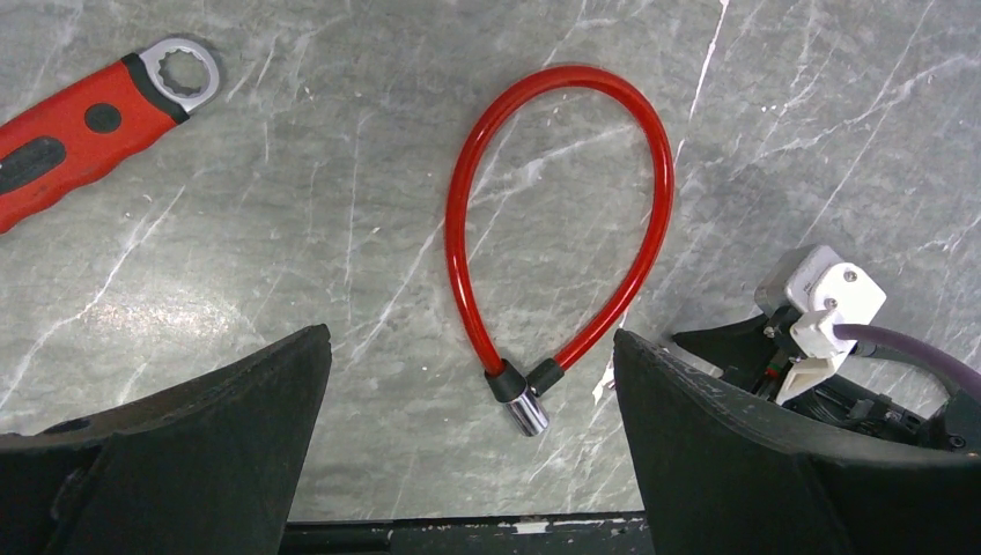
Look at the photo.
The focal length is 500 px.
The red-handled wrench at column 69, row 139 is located 0.209 m from the end effector's fingertips.
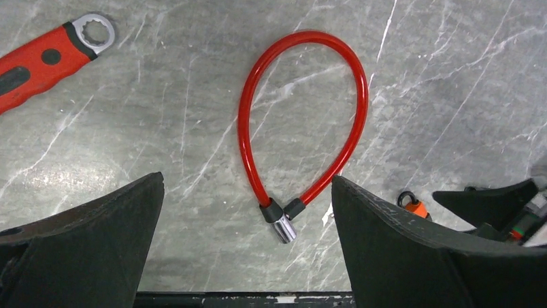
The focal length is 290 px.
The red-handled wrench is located 0.213 m from the end effector's fingertips.
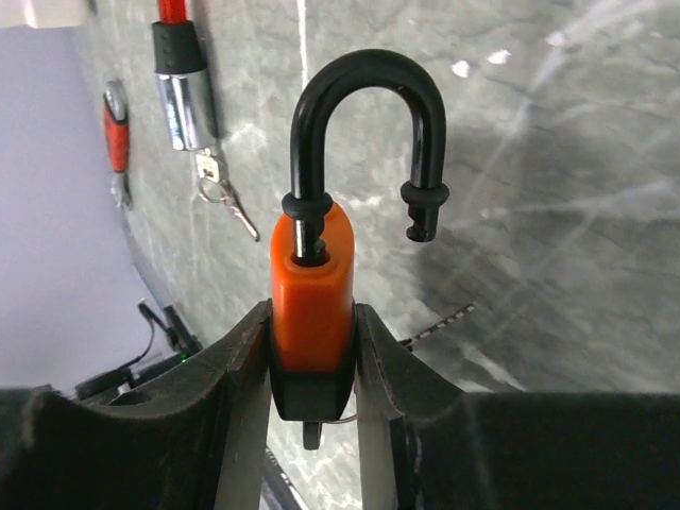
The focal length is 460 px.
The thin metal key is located 0.146 m from the end effector's fingertips.
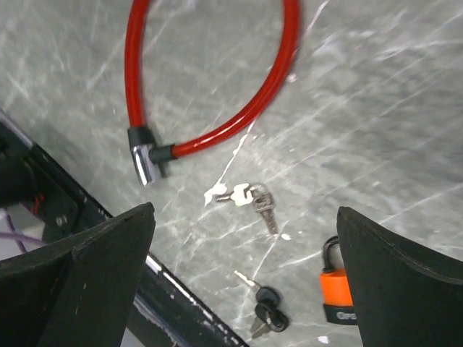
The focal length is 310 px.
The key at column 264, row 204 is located 0.145 m from the end effector's fingertips.
